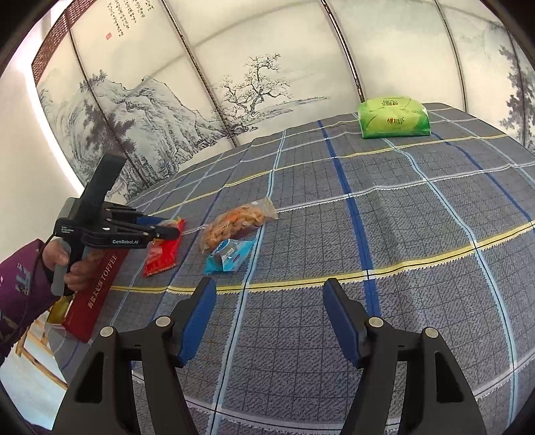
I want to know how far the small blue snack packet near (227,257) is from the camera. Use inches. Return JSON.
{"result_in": 7.4}
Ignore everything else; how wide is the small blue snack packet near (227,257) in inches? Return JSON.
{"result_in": 1.6}
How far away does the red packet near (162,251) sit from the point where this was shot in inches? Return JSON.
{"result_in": 10.3}
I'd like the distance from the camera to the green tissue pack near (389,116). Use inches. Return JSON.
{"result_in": 10.7}
